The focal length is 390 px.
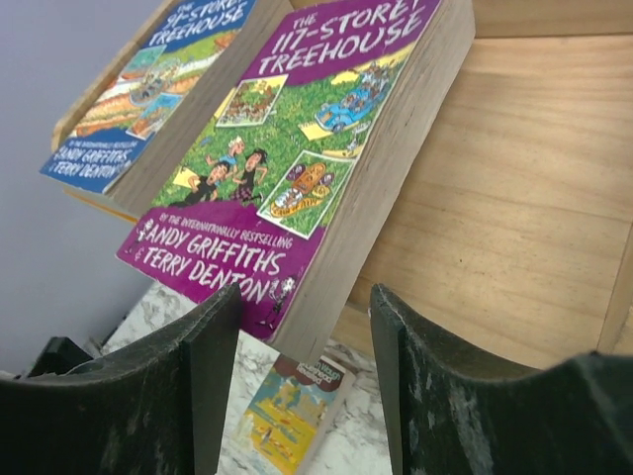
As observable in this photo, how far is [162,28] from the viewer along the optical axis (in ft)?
1.094

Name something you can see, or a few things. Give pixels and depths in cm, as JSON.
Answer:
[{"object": "purple Treehouse book", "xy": [267, 168], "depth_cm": 18.8}]

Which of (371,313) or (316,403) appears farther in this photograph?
(316,403)

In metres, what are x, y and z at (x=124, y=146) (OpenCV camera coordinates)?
(-0.128, -0.061, 0.251)

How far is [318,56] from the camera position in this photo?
0.215 m

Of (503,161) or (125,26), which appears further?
(125,26)

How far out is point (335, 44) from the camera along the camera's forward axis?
0.213m

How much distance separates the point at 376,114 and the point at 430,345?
11.5 cm

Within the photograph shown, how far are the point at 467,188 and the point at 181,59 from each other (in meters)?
0.224

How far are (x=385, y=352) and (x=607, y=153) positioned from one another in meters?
0.152

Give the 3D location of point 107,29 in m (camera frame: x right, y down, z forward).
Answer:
(-0.364, -0.362, 0.656)

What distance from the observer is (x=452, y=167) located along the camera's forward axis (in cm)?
20.7

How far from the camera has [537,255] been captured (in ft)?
0.553

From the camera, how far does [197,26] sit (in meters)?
0.303

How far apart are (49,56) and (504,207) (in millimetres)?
732

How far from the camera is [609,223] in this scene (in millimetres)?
163

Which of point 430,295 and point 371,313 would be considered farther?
point 430,295

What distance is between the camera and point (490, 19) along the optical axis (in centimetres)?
23.0
